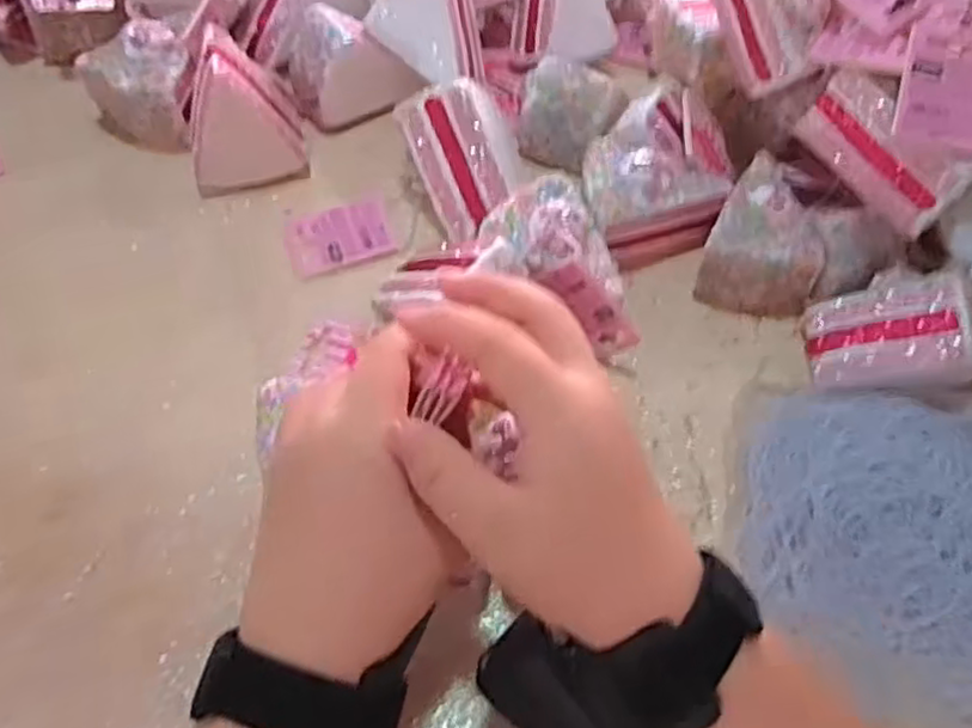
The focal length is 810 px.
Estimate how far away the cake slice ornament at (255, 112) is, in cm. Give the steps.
Endpoints: (216, 27), (216, 196)
Physical size ≈ 10.1 cm
Size in pixels = 196 − 27 = 169 px
Distance from the camera = focal length × physical size ÷ size in pixels = 810 × 10.1 ÷ 169 = 48.4 cm
